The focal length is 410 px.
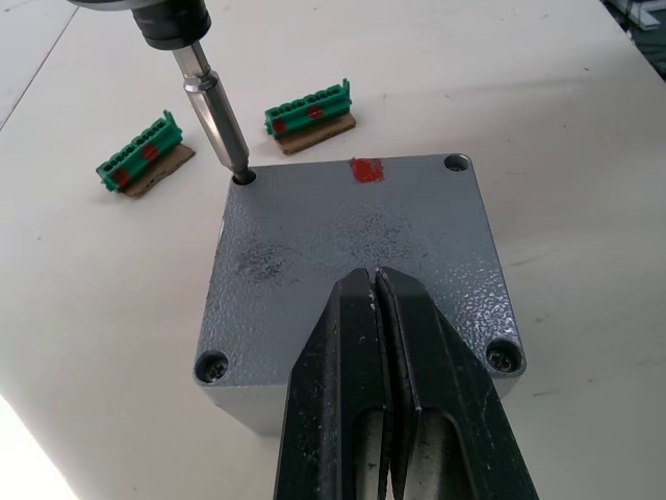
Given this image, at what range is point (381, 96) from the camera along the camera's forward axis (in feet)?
0.760

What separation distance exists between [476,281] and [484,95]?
16.2cm

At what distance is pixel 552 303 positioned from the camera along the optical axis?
15.2cm

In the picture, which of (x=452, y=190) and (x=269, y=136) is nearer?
(x=452, y=190)

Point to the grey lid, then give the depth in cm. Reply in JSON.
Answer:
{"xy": [354, 234], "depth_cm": 11.2}

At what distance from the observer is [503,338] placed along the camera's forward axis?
0.090 meters

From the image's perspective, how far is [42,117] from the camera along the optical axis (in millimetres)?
245

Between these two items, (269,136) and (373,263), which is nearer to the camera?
(373,263)

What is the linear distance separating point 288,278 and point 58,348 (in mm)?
112

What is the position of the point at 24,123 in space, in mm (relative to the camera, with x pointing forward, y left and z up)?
(244, 188, 77)

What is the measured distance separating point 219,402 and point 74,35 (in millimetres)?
328

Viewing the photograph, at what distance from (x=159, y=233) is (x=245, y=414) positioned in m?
0.110

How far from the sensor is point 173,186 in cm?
20.4

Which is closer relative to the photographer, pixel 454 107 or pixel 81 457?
pixel 81 457

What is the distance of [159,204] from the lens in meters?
0.199

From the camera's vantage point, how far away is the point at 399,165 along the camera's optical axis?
0.126 metres

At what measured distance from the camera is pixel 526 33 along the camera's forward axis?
0.255 metres

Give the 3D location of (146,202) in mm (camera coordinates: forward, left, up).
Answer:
(200, 92, 23)
